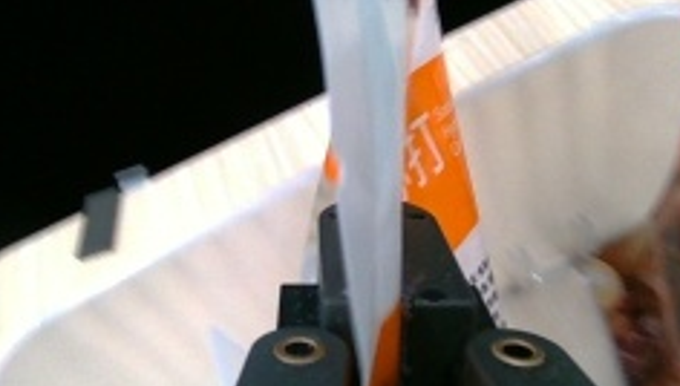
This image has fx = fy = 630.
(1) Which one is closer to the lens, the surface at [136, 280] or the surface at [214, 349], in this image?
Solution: The surface at [136, 280].
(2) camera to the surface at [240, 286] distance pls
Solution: 19.9 cm.
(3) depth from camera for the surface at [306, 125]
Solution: 33.5 cm.
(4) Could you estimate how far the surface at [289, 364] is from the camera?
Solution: 7.0 cm.
